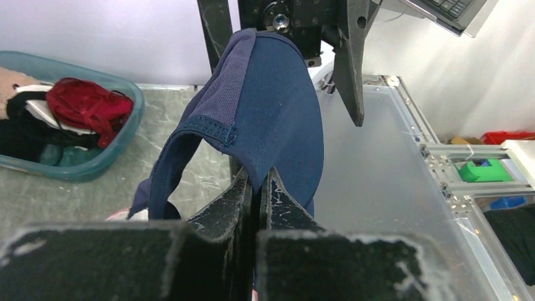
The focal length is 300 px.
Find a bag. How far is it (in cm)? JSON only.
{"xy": [87, 107], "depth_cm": 55.9}
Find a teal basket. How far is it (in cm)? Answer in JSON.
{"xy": [46, 69], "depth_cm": 65.0}
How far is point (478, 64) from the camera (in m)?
1.187
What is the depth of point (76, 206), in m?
0.543
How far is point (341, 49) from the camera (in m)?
0.249
